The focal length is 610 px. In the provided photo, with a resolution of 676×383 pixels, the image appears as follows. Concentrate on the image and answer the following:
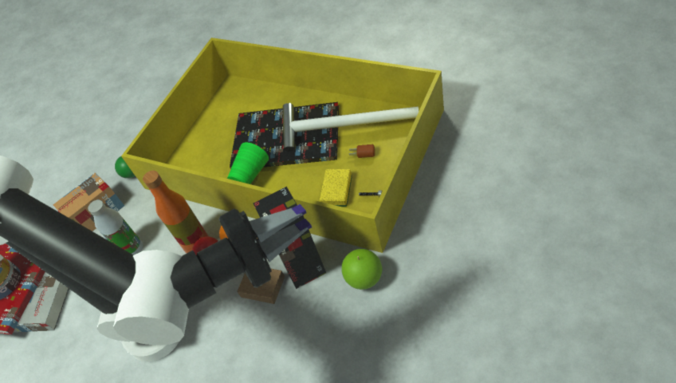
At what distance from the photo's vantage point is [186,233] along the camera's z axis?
4.022 feet

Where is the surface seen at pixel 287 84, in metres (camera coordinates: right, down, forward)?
(-0.129, -0.272, 1.548)

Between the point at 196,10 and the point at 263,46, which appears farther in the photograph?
the point at 196,10

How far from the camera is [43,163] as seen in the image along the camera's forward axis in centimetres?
154.7

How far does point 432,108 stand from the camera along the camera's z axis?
1310 millimetres

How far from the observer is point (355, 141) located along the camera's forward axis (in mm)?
1392

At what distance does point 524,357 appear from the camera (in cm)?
103.0

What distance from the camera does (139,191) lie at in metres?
1.427

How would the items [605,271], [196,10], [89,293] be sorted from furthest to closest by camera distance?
1. [196,10]
2. [605,271]
3. [89,293]

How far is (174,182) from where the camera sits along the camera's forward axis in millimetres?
1334

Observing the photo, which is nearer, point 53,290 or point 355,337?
point 355,337

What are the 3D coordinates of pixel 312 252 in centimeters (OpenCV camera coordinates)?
(-4.8, 11.3, 113.0)

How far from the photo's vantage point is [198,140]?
149.0cm

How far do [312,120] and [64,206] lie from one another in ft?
1.891

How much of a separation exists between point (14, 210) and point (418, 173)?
78.6 centimetres

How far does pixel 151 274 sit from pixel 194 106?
0.824 meters

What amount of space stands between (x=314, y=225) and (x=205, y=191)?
259mm

